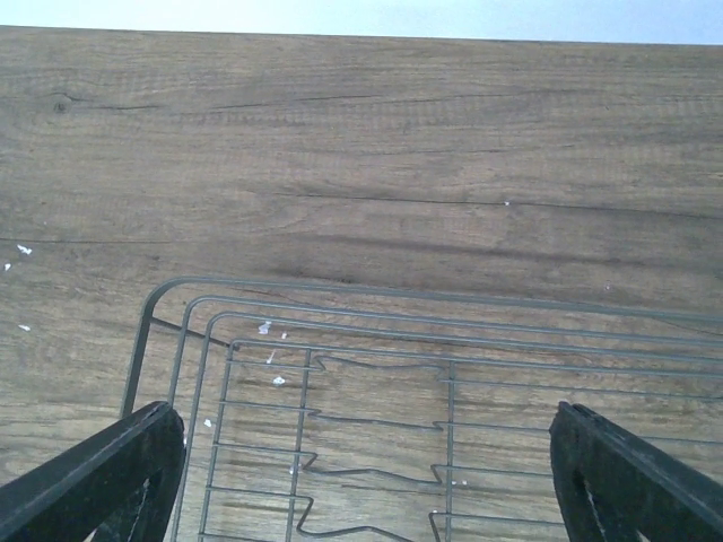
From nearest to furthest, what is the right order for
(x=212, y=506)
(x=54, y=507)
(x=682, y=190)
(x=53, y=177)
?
1. (x=54, y=507)
2. (x=212, y=506)
3. (x=682, y=190)
4. (x=53, y=177)

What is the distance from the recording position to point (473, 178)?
1.252 feet

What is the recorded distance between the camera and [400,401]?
1.114ft

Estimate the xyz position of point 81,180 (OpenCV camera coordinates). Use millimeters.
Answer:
(-256, -84, 402)

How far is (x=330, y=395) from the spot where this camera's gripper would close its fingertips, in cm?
25.7

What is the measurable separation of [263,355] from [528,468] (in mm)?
218

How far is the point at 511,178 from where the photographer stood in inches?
14.95

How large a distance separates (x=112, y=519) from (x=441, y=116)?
1.272 ft

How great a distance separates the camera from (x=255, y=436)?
13.35 inches

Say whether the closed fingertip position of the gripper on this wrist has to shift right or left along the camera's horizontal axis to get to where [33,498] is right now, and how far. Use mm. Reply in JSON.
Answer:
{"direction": "left", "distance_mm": 44}

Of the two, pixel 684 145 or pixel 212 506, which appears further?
pixel 684 145

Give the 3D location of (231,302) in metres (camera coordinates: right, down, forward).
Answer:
(-0.104, 0.025, 0.358)

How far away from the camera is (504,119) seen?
39.4 cm

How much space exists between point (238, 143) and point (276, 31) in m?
0.125

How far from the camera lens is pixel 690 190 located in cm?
36.8

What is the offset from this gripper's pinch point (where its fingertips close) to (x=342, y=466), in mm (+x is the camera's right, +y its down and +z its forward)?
(-14, 113, 235)

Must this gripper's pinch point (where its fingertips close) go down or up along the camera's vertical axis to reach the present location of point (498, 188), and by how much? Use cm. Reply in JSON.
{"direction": "up", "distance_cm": 10.6}

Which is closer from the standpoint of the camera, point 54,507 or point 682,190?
point 54,507

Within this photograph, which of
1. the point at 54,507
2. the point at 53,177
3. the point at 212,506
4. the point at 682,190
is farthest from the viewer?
the point at 53,177

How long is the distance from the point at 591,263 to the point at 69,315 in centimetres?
43.8

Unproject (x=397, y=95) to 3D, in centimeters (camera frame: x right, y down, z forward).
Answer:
(3.5, -16.2, 40.6)

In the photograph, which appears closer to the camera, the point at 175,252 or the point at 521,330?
the point at 521,330

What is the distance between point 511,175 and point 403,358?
0.183 m

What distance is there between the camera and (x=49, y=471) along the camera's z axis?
0.205ft

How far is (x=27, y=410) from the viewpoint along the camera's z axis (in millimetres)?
353

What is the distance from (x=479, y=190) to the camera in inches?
14.91

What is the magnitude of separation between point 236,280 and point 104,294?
11.7 cm
